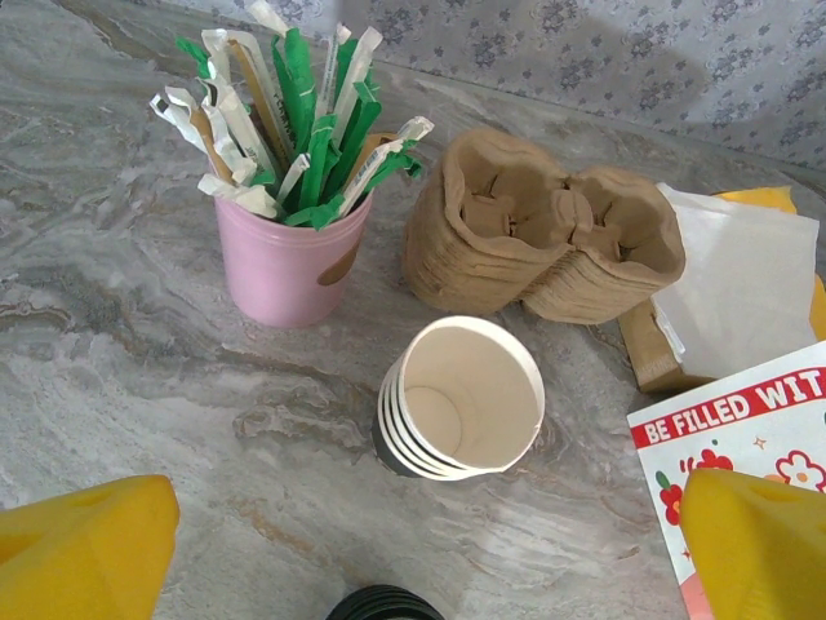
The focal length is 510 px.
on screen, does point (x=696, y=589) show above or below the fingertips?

below

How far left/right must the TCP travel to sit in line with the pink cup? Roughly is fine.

left: 0.09m

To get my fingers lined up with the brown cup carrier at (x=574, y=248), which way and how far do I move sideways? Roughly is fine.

right: 0.11m

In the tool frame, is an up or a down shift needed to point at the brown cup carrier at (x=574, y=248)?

down

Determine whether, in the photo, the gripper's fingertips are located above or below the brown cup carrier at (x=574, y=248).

below

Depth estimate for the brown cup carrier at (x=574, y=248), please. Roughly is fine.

0.38m

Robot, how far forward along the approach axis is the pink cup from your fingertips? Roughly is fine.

0.26m

